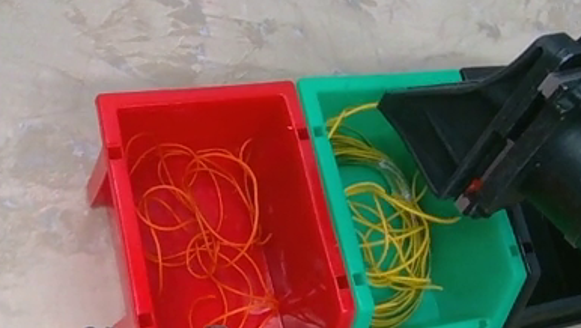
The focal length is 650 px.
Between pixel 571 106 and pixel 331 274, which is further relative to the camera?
pixel 331 274

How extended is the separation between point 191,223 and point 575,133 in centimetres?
21.8

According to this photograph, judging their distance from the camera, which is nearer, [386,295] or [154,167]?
[154,167]

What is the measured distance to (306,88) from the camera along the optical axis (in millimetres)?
396

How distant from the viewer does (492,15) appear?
60.5 cm

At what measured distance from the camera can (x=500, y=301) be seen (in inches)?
16.57

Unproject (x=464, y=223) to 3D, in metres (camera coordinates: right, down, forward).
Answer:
(0.112, 0.040, 0.443)

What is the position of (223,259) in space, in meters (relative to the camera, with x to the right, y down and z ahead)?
(-0.044, 0.061, 0.412)

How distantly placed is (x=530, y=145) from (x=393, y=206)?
152 mm

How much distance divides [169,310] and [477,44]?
357 millimetres

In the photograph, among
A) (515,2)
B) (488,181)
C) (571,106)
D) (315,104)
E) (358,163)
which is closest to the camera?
(571,106)

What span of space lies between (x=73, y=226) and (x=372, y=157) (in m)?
0.217

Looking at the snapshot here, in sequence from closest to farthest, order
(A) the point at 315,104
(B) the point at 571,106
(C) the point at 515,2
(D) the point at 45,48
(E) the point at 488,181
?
(B) the point at 571,106 < (E) the point at 488,181 < (A) the point at 315,104 < (D) the point at 45,48 < (C) the point at 515,2

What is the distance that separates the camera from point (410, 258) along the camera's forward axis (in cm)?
46.3

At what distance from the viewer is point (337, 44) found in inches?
20.64

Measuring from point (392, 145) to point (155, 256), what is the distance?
193 millimetres

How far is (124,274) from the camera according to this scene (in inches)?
12.54

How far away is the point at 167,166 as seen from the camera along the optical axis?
1.324ft

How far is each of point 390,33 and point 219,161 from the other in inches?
8.15

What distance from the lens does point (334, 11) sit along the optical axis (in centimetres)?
53.5

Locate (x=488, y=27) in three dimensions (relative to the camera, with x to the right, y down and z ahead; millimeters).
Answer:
(165, -114, 597)

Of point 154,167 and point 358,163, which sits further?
point 358,163

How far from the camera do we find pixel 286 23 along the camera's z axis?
511 mm
